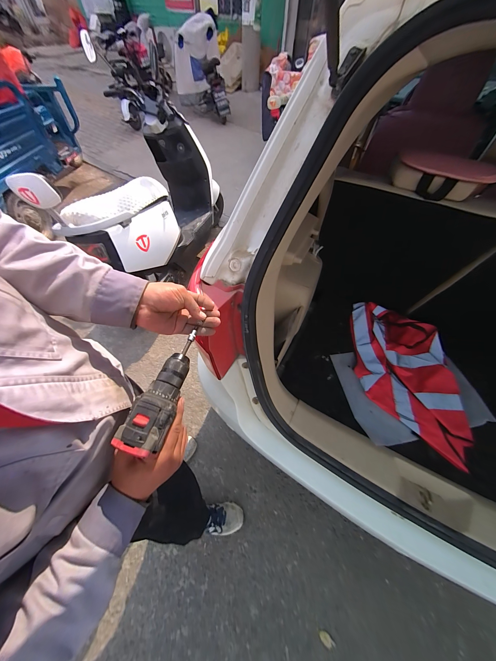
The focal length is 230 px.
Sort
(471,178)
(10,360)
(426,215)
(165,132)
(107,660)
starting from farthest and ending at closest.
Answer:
1. (165,132)
2. (107,660)
3. (426,215)
4. (471,178)
5. (10,360)

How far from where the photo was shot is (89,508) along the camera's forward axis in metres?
0.309

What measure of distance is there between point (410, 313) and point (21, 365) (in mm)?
1141

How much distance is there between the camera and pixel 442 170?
47.5 centimetres

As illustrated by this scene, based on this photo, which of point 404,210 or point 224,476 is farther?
point 224,476

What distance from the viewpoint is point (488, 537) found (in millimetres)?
540

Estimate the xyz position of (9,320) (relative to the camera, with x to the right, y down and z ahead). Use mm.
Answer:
(-229, -9, 217)

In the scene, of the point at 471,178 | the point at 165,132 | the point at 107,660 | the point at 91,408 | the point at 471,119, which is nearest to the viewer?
the point at 91,408

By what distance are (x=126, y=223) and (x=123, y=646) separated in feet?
5.599

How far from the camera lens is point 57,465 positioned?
0.242m

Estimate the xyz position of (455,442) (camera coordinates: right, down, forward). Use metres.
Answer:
(0.618, 0.333, 0.673)

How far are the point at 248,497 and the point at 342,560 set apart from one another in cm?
45.0

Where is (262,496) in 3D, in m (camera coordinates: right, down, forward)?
(0.068, 0.785, 1.066)

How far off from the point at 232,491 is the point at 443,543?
0.794m

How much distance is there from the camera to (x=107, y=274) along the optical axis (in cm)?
32.3

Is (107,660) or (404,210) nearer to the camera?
(404,210)

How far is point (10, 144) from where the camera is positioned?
5.789 ft

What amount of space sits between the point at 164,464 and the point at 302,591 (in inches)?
42.74

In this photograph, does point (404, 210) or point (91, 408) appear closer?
point (91, 408)

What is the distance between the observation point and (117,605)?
2.791 ft

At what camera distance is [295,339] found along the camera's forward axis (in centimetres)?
85.8

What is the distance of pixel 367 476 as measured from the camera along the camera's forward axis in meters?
0.597

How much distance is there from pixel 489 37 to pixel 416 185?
25.0 centimetres
